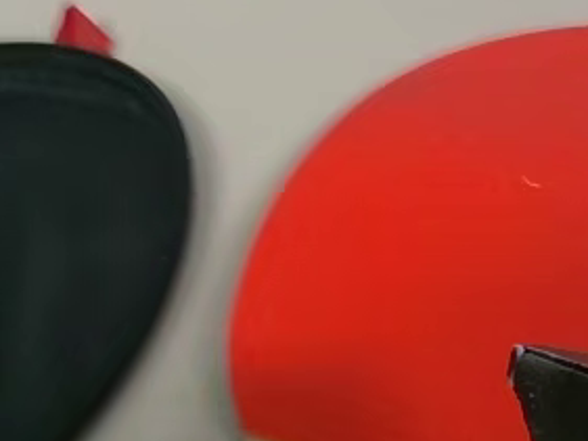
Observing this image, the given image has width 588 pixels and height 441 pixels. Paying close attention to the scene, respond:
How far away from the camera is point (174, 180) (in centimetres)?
21.9

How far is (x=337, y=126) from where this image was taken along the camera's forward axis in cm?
21.9

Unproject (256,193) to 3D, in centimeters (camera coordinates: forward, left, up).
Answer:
(21.3, 1.0, 0.7)

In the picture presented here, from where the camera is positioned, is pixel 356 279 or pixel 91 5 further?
pixel 91 5

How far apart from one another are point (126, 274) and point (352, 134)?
6.7cm

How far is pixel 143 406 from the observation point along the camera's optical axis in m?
0.179

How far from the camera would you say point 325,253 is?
19.5 cm

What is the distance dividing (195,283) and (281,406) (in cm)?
4.2

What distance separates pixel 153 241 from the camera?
0.207 metres

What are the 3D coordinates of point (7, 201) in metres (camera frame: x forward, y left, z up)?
(0.224, 0.080, 0.006)

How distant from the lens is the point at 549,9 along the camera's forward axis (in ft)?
0.798

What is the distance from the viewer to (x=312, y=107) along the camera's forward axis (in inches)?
9.06

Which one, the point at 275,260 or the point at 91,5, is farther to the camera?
the point at 91,5

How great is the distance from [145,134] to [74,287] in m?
0.052

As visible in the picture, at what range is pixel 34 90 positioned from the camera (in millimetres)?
250

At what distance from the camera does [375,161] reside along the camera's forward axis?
21.1 cm

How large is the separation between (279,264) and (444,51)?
0.083 m

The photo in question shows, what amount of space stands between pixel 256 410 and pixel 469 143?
0.287 feet

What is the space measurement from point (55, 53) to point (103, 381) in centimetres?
11.8

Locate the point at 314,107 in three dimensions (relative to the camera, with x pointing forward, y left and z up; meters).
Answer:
(0.230, -0.005, 0.030)
